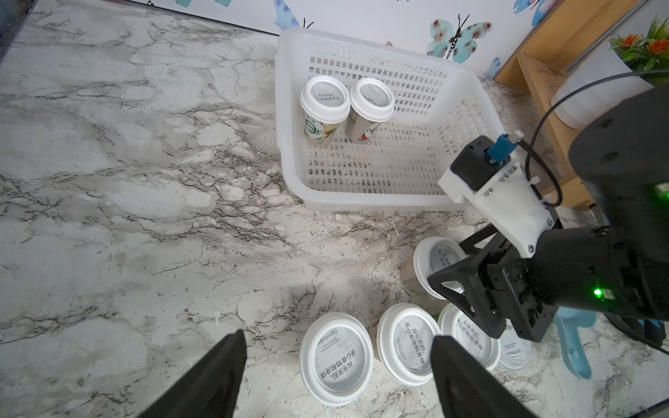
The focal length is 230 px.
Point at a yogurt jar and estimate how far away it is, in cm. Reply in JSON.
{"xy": [324, 98], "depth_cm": 33.9}
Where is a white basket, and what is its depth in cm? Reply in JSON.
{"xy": [384, 175], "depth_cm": 40.7}
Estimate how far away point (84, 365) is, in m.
0.22
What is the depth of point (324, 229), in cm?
34.2
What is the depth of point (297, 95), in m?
0.37
